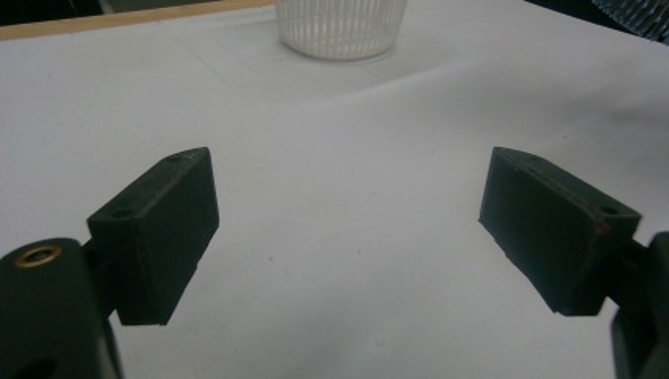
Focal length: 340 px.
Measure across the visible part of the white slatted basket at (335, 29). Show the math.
Real span ~ 11.5 cm
Opposite edges: (280, 30), (398, 30)
Apparent span = 398 - 280 = 118 px
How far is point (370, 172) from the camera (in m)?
0.216
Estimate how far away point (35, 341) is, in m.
0.047
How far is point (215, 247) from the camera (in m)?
0.165
